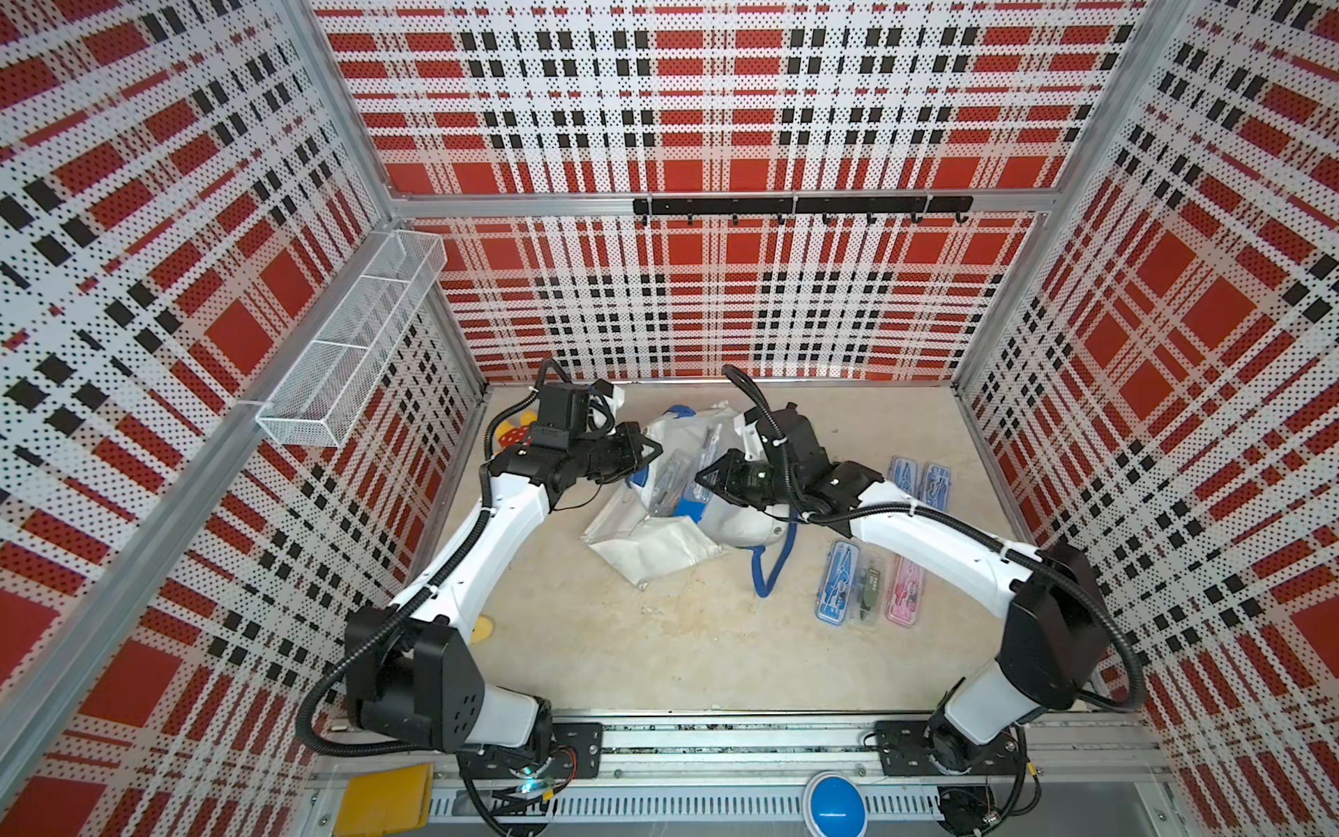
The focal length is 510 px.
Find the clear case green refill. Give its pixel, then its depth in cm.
(865, 598), 88.2 cm
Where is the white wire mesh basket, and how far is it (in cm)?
(320, 402), 69.4 cm
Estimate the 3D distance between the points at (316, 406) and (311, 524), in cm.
18.6
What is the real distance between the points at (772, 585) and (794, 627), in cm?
7.7
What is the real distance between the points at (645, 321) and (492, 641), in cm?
70.8
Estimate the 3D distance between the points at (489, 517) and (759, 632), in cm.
53.1
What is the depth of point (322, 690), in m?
0.384
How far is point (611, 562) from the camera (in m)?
0.896
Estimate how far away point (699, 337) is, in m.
1.206
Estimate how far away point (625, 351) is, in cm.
123.0
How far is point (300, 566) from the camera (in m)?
0.725
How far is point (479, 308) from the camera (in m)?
1.104
